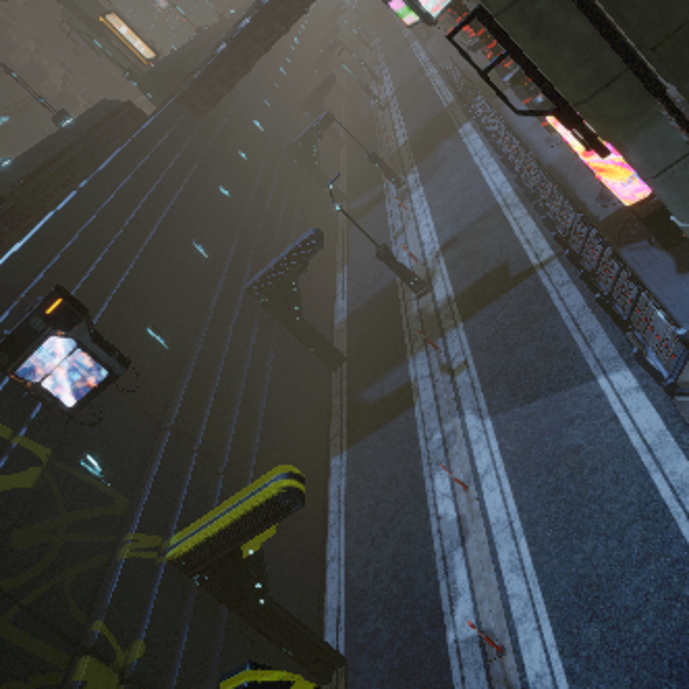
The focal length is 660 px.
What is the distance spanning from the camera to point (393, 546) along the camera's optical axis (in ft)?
59.5

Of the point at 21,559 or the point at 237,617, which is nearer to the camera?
the point at 21,559

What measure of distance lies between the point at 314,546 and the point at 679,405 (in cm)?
996

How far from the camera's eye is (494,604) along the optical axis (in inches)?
590

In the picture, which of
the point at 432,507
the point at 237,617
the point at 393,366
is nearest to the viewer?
the point at 237,617

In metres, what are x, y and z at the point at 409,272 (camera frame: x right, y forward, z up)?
(2.28, 25.41, 2.80)

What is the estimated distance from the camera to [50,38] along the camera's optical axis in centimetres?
4863

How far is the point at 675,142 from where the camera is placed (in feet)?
37.9

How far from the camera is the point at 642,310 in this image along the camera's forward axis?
1665 cm

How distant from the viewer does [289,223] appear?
108ft

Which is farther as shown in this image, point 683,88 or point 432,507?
point 432,507

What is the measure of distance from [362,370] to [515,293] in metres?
6.40

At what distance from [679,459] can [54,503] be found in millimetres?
12169

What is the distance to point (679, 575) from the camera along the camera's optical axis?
12.9m

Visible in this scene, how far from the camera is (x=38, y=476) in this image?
13162 mm

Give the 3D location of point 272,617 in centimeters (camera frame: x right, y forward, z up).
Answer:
(-175, 1591, -599)

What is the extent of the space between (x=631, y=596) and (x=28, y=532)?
1087 centimetres

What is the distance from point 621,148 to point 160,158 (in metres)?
19.0

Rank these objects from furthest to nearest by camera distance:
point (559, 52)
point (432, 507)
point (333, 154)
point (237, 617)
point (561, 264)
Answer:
point (333, 154)
point (561, 264)
point (432, 507)
point (237, 617)
point (559, 52)

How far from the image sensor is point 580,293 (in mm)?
19573

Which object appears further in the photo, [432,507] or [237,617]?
[432,507]

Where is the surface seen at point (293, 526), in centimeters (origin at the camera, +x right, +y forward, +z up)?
(-158, 1955, -494)

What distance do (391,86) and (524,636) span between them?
159 ft
